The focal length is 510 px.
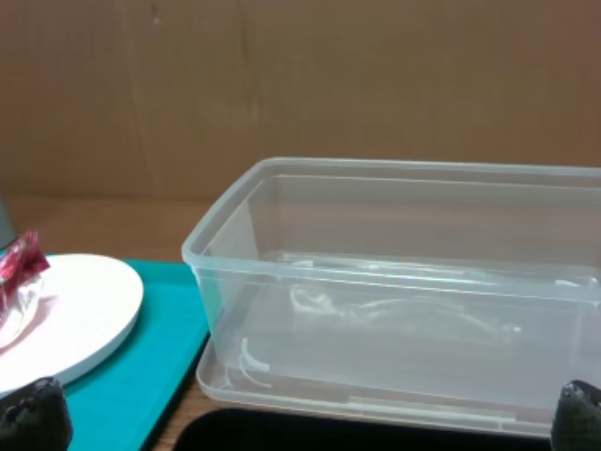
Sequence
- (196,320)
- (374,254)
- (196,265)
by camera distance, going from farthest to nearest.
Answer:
(374,254) > (196,320) > (196,265)

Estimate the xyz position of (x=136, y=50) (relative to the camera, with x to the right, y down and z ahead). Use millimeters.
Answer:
(-190, -203, 591)

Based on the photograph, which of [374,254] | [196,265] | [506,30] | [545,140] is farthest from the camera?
[545,140]

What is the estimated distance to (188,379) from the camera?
0.370m

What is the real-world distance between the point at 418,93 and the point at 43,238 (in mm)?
460

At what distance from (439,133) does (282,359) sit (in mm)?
346

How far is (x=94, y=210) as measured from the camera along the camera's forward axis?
65.7 cm

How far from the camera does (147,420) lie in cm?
33.1

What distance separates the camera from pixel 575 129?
21.68 inches

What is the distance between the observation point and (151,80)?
60.4 cm

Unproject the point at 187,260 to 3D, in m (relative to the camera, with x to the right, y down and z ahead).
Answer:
(-0.070, 0.022, 0.314)

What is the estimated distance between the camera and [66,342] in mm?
400

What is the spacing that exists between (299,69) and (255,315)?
0.335 meters

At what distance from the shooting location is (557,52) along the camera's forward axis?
51.8cm

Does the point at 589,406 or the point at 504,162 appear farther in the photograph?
the point at 504,162

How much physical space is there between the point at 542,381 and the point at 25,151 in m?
0.665

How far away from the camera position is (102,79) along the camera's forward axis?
0.613 meters

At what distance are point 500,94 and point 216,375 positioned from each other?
415 mm

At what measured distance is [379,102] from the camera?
57.3 centimetres

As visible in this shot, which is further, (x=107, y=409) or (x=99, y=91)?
(x=99, y=91)

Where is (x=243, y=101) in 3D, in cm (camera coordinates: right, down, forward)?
(-6.7, -14.7, 59.8)

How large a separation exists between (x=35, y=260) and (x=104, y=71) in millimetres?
284
